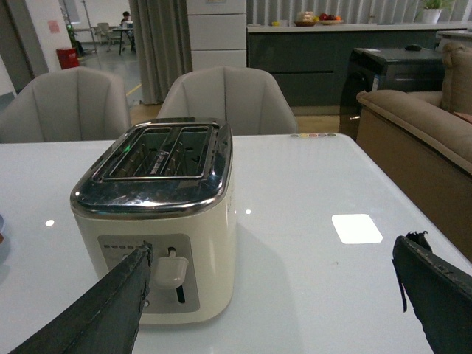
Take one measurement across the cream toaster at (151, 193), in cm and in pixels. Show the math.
True span ≈ 27.3 cm
Opposite edges: (149, 120), (156, 324)
Span in pixels = √((156 − 149)² + (324 − 120)²) = 204 px
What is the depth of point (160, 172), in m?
0.31
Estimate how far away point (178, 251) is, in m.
0.27
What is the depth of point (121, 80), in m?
1.04
